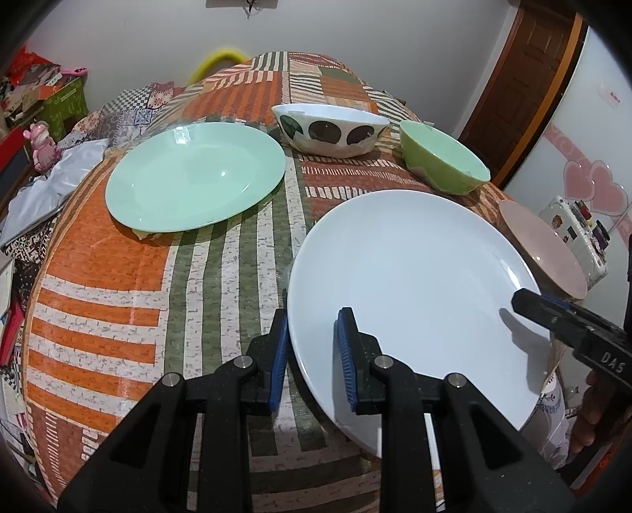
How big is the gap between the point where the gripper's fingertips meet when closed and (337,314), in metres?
0.01

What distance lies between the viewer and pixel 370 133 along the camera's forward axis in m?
0.23

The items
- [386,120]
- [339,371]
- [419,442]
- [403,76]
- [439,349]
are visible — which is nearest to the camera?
[419,442]

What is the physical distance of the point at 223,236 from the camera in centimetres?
16.6

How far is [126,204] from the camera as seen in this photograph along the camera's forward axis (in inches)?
6.23

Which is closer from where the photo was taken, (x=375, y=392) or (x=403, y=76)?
(x=375, y=392)

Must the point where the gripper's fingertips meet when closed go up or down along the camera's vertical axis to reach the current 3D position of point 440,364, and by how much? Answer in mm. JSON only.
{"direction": "down", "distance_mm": 32}

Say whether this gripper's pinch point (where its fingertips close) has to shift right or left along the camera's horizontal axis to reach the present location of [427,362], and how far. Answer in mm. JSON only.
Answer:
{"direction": "right", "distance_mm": 66}

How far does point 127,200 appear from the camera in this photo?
0.16 meters

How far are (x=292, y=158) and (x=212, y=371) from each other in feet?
0.69

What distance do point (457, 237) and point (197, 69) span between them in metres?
1.60

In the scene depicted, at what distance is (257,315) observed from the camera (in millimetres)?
135

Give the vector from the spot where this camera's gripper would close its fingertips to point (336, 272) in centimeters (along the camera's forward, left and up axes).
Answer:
(1.5, -1.2, 2.4)

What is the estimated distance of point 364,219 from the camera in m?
0.17

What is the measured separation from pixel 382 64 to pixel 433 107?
68.9 centimetres

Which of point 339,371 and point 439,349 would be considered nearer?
point 339,371

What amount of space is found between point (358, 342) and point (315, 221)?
0.11m

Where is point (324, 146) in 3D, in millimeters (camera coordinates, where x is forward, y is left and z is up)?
(238, -8, 114)

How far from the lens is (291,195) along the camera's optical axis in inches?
7.76

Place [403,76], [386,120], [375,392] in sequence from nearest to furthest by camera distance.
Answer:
[375,392] → [386,120] → [403,76]

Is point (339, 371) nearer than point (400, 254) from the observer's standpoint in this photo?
Yes

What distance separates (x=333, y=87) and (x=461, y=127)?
2126mm

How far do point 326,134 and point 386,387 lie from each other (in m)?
0.23

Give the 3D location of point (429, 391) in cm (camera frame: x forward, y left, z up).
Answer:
(6.5, -3.7, -4.6)

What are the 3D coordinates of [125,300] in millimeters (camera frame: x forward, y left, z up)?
(121, 127, -30)

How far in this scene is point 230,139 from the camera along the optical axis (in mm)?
246

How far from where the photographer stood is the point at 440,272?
0.554 feet
